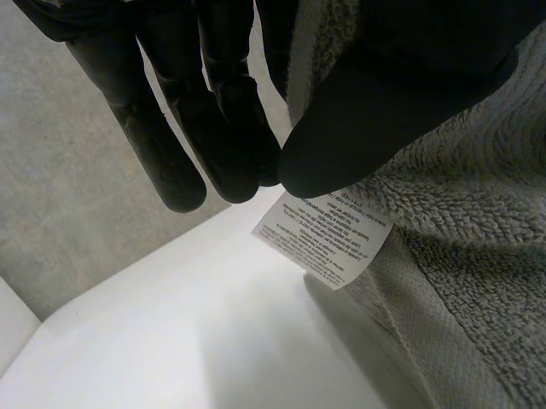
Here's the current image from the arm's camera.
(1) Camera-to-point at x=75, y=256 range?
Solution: about 55.5 cm
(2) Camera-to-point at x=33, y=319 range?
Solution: about 52.4 cm
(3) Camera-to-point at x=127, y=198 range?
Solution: about 56.4 cm
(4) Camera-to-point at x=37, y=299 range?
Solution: about 54.7 cm
